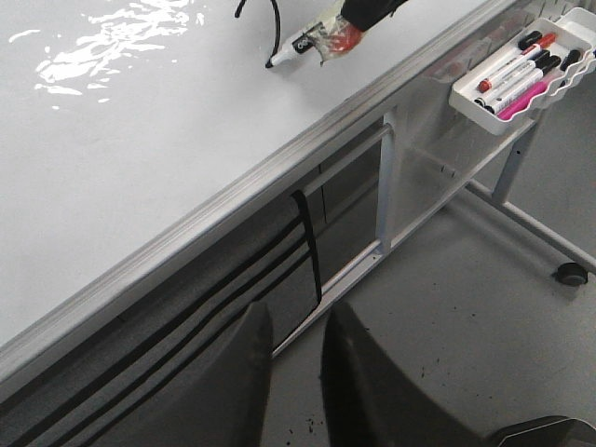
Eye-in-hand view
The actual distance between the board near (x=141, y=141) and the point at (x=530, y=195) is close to 125.9 cm.
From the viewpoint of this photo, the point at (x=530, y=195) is 131.2 cm away.
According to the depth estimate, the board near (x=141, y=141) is 31.1 cm from the camera.
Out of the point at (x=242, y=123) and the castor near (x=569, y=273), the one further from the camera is the castor near (x=569, y=273).
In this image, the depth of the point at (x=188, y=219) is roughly 33.7 cm.
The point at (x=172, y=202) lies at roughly 32.9 cm from the camera.
